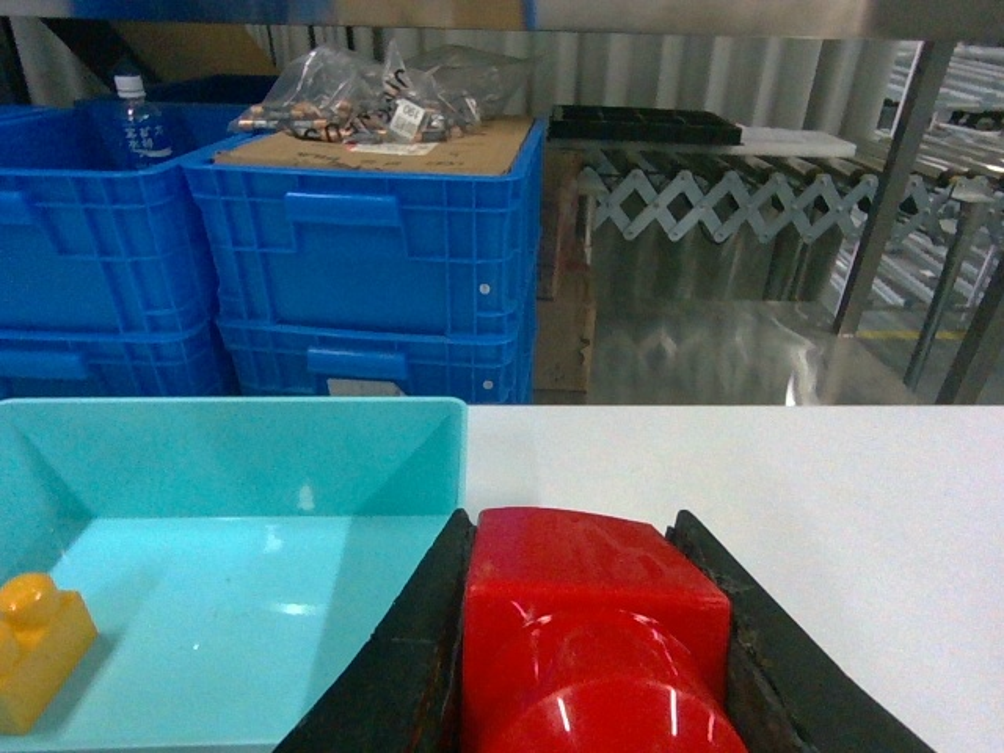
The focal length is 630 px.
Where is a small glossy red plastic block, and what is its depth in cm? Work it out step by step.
Location: (598, 631)
Edge pixels: (465, 630), (728, 630)
Span in the image = 728 − 465 = 263 px
Real span ≈ 3.1 cm
Depth = focal length × real span ÷ span in the image = 630 × 3.1 ÷ 263 = 7.4 cm
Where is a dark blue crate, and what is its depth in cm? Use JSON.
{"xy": [342, 250], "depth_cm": 60.3}
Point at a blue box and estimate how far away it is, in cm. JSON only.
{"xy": [102, 242], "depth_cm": 57.5}
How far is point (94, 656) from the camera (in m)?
0.363
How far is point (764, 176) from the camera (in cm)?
148.9
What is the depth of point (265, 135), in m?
0.732
